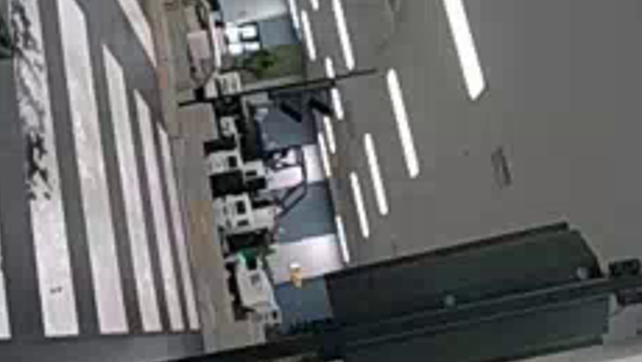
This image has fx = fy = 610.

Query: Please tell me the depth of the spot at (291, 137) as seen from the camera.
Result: Depth: 6.81m.
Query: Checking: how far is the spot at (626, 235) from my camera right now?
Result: Somewhere near 3.09m.
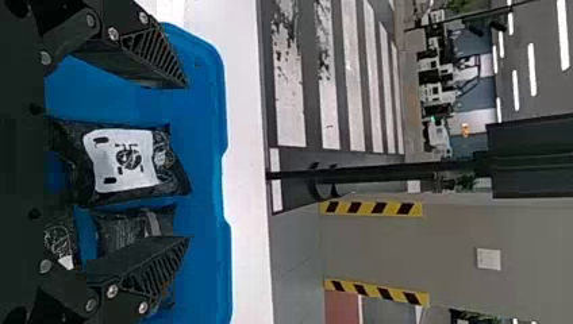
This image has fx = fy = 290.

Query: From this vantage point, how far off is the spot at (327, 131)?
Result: Roughly 2.70m.
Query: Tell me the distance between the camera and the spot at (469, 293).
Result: That's 1.88m.
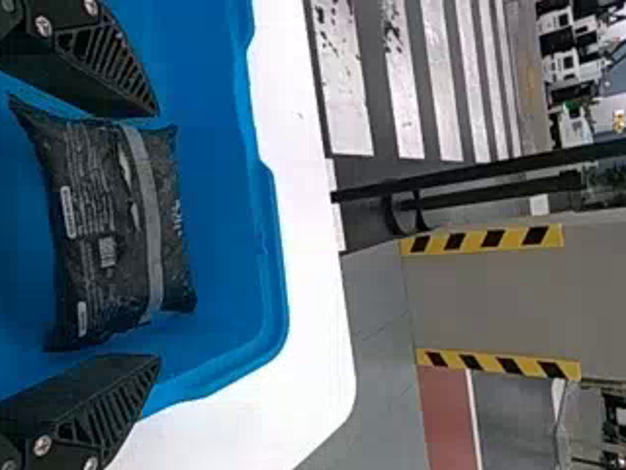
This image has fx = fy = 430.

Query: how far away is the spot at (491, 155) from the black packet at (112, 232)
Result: Roughly 4.60m in a straight line.
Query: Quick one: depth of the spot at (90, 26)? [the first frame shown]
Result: That's 4.26m.
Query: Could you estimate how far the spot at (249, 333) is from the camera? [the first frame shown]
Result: 6.61m.
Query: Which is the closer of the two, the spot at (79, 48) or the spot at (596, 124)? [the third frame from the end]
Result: The spot at (596, 124), by the look of it.
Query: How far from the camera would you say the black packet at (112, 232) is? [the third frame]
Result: Maybe 0.20m.
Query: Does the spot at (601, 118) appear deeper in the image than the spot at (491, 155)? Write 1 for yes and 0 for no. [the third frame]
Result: 1
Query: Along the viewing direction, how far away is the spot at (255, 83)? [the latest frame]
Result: The camera is 0.38m from the spot at (255, 83).
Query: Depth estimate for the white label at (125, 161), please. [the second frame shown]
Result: The camera is 0.26m from the white label at (125, 161).
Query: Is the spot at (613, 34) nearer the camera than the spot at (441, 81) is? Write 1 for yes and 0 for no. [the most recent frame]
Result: 0
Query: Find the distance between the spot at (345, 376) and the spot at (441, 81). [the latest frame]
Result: Roughly 3.20m in a straight line.
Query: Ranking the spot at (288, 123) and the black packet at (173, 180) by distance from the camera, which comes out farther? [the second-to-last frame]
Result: The spot at (288, 123) is more distant.
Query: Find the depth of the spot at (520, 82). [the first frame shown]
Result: The camera is 3.92m from the spot at (520, 82).
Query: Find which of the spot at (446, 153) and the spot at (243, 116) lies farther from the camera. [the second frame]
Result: It's the spot at (446, 153).
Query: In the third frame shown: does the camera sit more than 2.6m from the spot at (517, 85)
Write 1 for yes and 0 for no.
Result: 1
